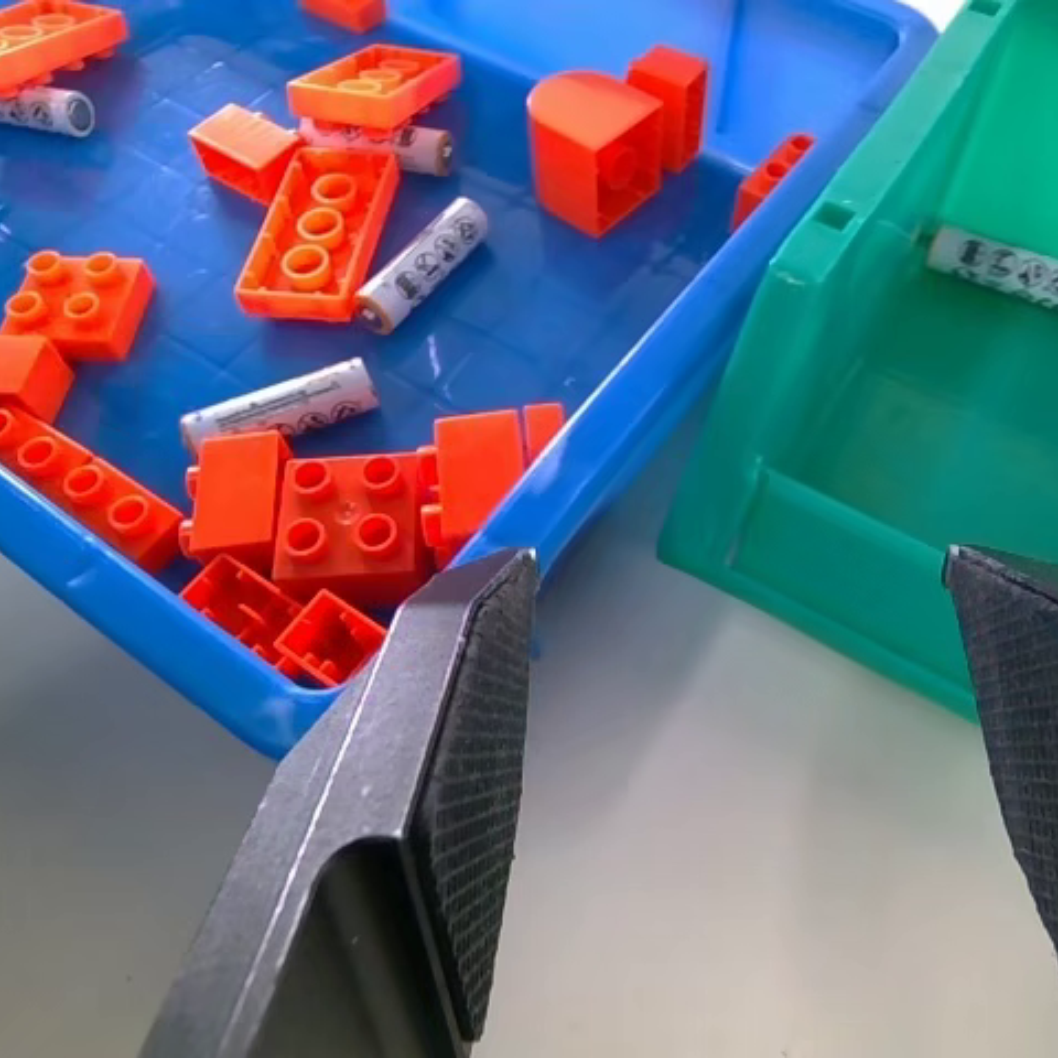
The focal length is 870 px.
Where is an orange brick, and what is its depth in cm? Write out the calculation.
Pixel: (87, 303)
Edge pixels: (24, 280), (140, 322)
Span in pixels = √((140 − 24)² + (322 − 280)²) = 123 px
True span ≈ 3.3 cm
Distance = focal length × true span / span in pixels = 870 × 3.3 / 123 = 23.3 cm
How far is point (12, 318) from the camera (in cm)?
22.5
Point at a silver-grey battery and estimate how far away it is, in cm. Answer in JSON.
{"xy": [415, 274], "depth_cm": 24.1}
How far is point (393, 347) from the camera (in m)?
0.24
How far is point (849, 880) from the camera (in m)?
0.17
